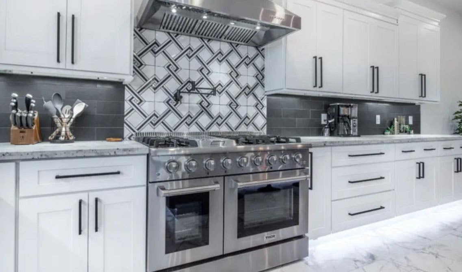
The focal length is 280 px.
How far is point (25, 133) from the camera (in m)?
1.627
